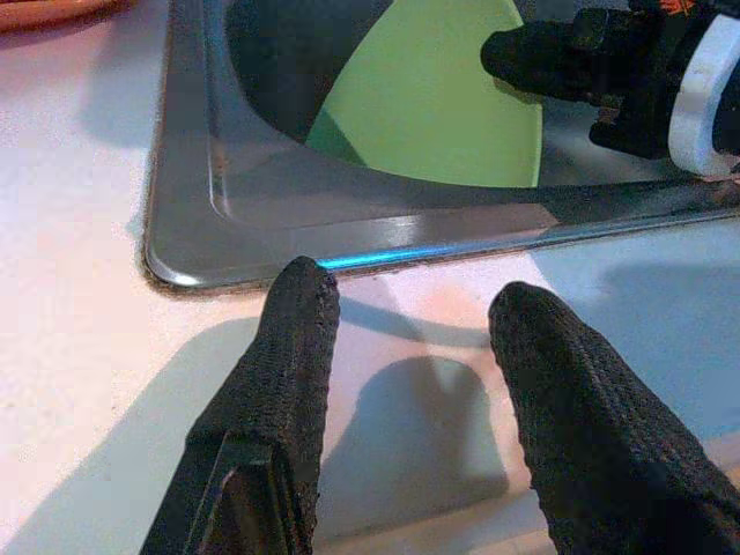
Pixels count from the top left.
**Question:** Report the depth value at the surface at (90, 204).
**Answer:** 15.2 centimetres

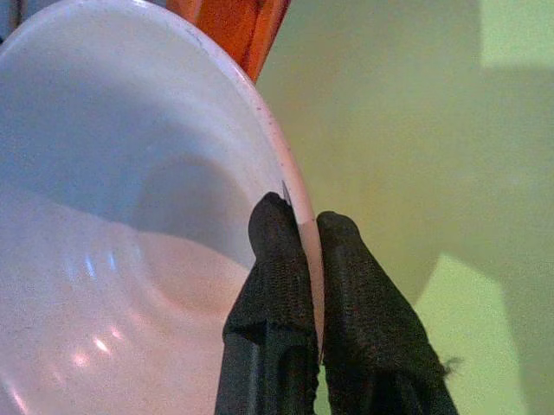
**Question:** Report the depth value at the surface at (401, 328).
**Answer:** 6.2 centimetres

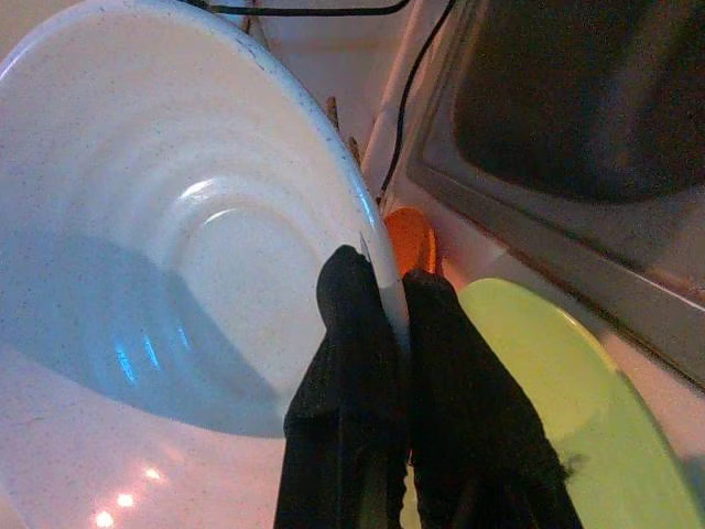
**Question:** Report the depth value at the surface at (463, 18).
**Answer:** 41.1 centimetres

